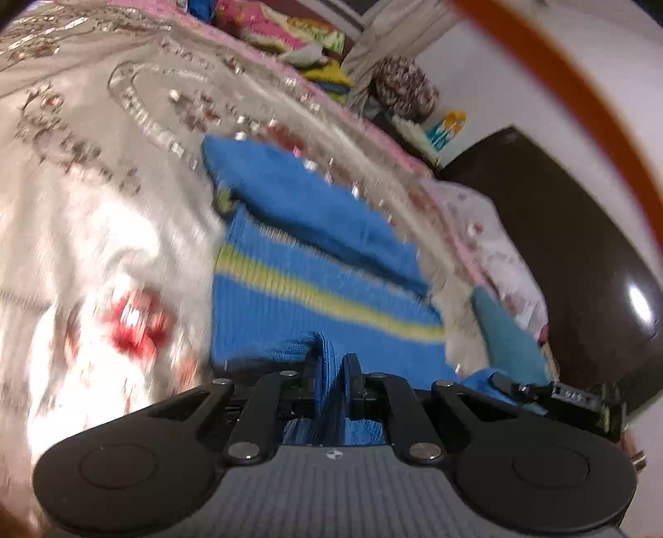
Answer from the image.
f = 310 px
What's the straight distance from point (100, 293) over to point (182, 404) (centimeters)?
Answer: 11.5
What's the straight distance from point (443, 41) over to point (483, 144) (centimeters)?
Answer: 115.9
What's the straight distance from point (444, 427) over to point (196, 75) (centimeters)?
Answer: 56.7
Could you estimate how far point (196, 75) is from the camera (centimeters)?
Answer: 38.9
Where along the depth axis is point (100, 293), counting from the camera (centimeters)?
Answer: 14.1
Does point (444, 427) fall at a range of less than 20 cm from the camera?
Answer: yes
